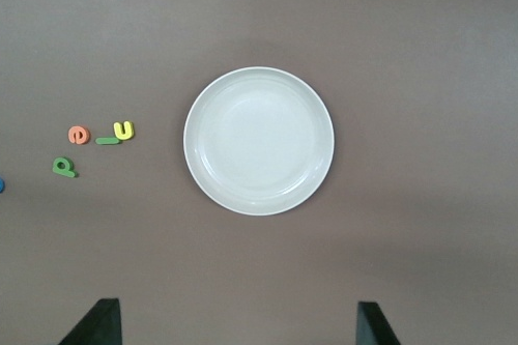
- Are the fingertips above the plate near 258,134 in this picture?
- No.
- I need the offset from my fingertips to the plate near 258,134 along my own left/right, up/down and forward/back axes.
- 0.0 cm to the right, 5.6 cm up and 39.6 cm forward in the hand's frame.
